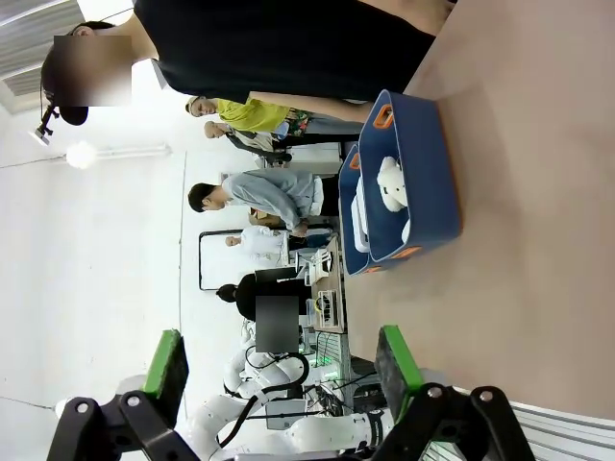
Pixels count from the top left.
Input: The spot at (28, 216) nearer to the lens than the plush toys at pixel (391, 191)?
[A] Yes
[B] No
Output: B
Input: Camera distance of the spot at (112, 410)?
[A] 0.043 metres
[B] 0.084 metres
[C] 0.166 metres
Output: B
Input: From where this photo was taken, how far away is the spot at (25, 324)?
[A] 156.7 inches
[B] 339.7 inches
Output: A
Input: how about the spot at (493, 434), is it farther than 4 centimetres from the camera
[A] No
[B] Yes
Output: B
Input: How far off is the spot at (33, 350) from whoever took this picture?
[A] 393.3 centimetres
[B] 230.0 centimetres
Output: A
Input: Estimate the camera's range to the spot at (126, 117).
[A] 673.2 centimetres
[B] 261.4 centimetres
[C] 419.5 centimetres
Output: C
